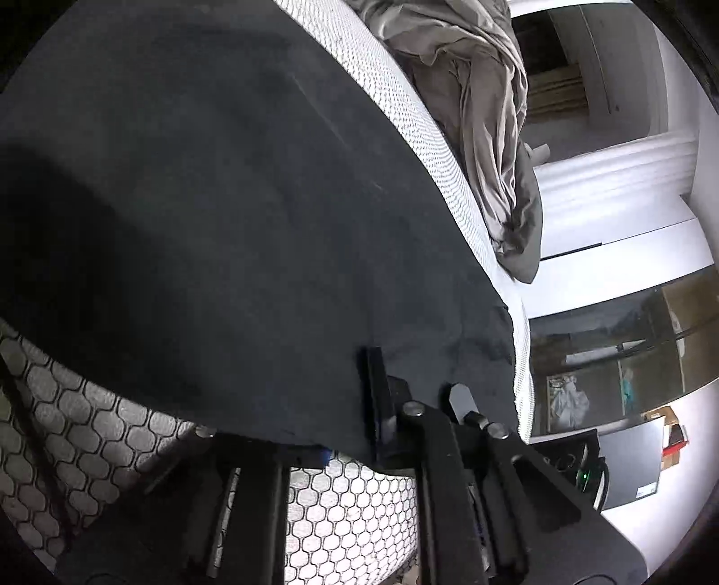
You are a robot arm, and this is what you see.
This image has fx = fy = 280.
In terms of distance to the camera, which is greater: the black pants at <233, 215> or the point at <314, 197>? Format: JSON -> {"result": "point at <314, 197>"}
